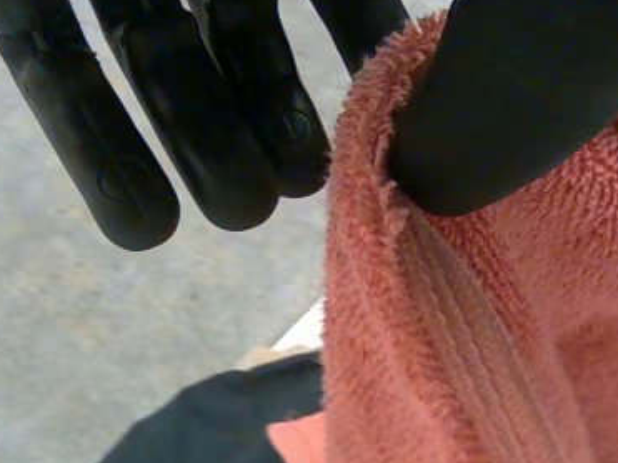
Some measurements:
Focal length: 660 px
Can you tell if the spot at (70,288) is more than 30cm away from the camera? Yep
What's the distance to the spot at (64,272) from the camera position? About 64.3cm
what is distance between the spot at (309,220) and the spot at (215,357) About 17.9cm
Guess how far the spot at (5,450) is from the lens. About 63.1cm
